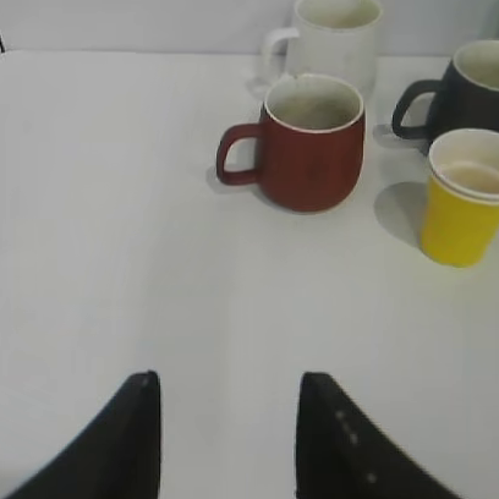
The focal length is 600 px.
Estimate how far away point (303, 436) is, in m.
0.11
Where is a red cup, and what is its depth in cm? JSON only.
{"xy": [307, 133], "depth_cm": 44.1}
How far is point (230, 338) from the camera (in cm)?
41.3
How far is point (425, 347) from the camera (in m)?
0.41
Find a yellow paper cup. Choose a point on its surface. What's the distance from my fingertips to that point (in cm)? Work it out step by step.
Where the fingertips would meet: pixel (227, 434), depth ≈ 12.0 cm
Yellow paper cup: pixel (484, 173), depth ≈ 44.7 cm
Forward = object depth − fingertip depth = 44.7 − 12.0 = 32.7 cm
Right of the fingertips ≈ 19.7 cm
Down from the fingertips ≈ -9.7 cm
Total distance = √(forward² + right² + down²) = √(32.7² + 19.7² + (-9.7)²) = 39.4 cm
